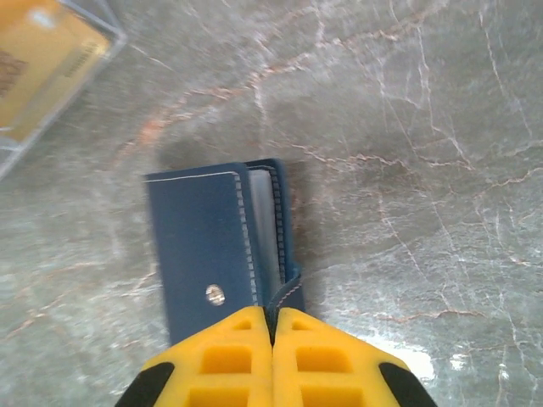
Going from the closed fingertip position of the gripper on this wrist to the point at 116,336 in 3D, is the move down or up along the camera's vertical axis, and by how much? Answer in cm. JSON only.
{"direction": "down", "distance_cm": 4.6}

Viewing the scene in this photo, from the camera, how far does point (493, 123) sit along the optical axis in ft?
0.41

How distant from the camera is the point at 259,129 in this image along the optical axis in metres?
0.15

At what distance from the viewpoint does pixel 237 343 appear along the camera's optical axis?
0.229 feet

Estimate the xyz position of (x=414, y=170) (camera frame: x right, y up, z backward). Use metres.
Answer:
(0.058, 0.012, -0.136)

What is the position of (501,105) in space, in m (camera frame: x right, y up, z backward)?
(0.086, 0.036, -0.125)

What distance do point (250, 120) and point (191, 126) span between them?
0.03 meters

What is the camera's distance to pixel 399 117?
0.14 m

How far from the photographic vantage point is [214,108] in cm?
16.0

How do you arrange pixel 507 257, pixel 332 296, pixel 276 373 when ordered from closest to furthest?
pixel 276 373 → pixel 507 257 → pixel 332 296

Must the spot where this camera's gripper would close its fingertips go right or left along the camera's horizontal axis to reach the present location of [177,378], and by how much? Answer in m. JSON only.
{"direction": "left", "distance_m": 0.017}

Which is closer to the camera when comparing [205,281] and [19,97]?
[205,281]

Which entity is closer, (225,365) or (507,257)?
(225,365)

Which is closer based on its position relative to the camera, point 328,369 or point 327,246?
point 328,369

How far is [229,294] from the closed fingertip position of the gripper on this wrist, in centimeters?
4.6

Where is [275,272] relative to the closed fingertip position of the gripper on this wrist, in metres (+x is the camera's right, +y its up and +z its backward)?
(0.000, 0.005, -0.045)

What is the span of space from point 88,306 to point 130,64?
0.471 ft

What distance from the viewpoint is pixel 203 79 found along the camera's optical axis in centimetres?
15.9

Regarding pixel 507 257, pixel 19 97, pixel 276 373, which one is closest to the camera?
pixel 276 373

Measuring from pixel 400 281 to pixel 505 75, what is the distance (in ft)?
0.30

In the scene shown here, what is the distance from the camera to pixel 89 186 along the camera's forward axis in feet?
0.62

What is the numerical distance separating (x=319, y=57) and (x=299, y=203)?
0.06 m

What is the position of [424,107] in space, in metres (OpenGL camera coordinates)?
(0.060, 0.038, -0.132)

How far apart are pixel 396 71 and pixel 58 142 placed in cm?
18.5

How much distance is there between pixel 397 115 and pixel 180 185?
0.310 feet

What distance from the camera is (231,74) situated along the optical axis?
0.508ft

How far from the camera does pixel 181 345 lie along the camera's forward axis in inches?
2.72
